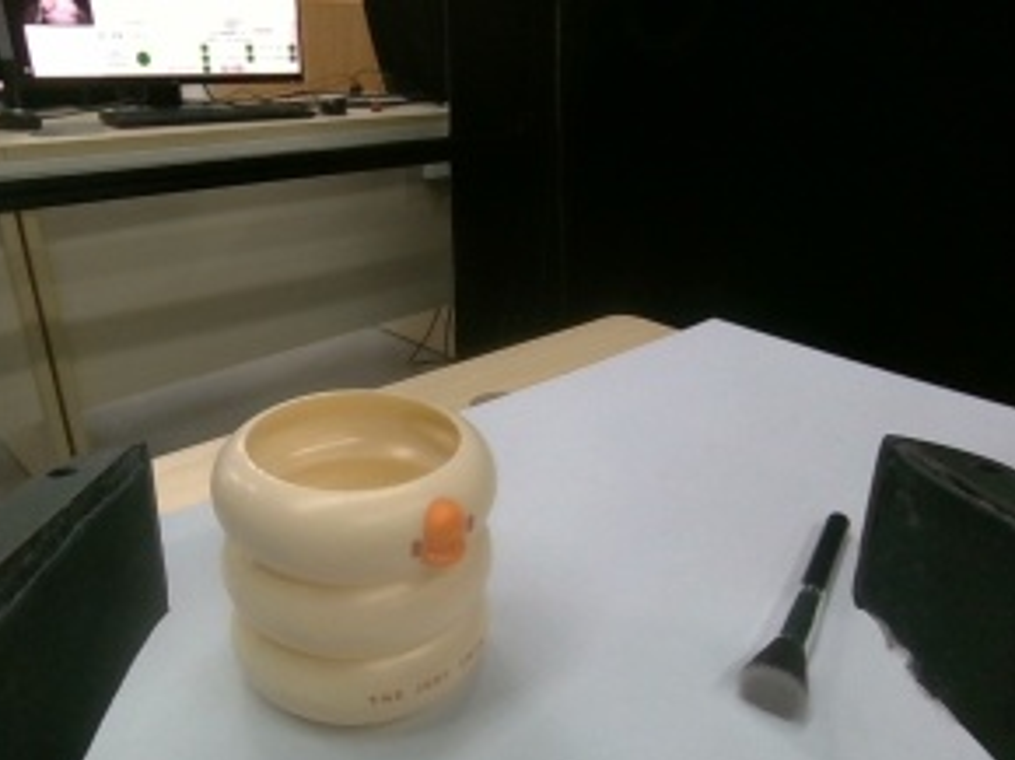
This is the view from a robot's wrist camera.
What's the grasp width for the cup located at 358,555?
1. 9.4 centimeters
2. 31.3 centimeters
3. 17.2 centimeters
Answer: 1
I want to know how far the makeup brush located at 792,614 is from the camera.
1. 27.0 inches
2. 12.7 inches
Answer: 2
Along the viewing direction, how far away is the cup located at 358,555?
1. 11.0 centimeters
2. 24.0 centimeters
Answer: 2
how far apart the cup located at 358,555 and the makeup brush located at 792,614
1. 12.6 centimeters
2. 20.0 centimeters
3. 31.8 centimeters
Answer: 2
